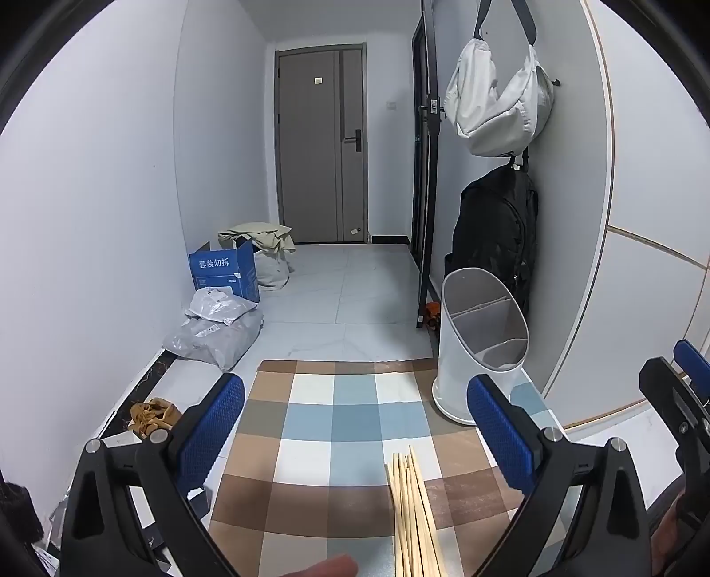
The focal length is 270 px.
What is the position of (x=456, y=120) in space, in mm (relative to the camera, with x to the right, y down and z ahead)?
(210, -378, 445)

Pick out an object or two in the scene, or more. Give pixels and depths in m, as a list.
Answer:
- grey door (321, 146): 2.186 m
- black backpack (493, 235): 0.494 m
- white utensil holder (482, 341): 0.311 m
- white bag (497, 107): 0.339 m
- checked cloth (337, 412): 0.345 m
- blue carton (223, 270): 1.217 m

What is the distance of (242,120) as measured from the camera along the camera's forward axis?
5.205 feet

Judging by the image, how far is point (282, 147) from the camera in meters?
2.191

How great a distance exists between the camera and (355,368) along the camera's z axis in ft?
1.401

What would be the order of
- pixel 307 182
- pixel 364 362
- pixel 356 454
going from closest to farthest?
1. pixel 356 454
2. pixel 364 362
3. pixel 307 182

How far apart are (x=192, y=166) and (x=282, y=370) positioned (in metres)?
1.301

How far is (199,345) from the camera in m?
0.978

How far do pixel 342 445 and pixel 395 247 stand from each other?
2.308m

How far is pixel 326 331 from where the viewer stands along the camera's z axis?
1.266 m

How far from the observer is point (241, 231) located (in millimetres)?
1519

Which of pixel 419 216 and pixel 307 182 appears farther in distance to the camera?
pixel 307 182

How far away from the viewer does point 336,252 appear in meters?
2.332

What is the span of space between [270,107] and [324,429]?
8.632ft

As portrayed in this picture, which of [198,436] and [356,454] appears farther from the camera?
[356,454]

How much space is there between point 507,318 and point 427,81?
974 millimetres

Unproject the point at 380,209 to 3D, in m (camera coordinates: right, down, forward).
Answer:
(0.244, -0.872, 2.448)

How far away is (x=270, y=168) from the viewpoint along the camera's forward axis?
2226 mm
